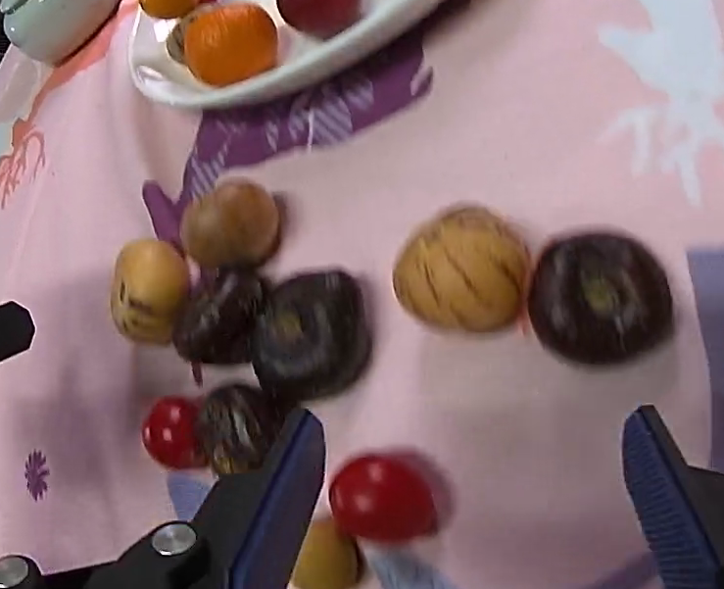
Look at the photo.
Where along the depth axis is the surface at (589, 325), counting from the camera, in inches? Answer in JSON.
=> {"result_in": 6.3}
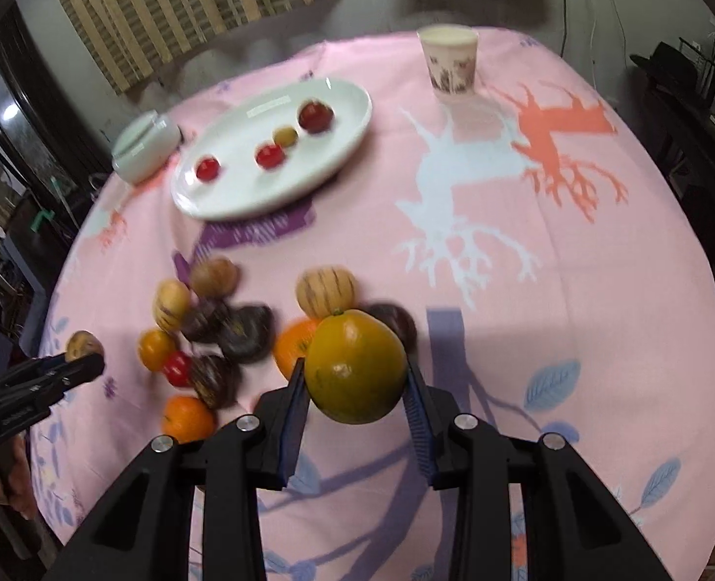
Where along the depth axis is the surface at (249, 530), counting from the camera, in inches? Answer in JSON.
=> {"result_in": 1.6}
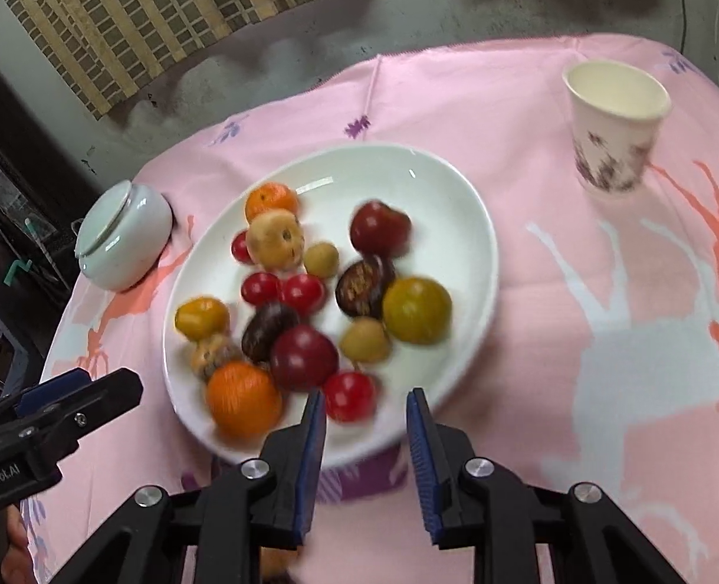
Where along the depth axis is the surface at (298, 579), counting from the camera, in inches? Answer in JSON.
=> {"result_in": 6.5}
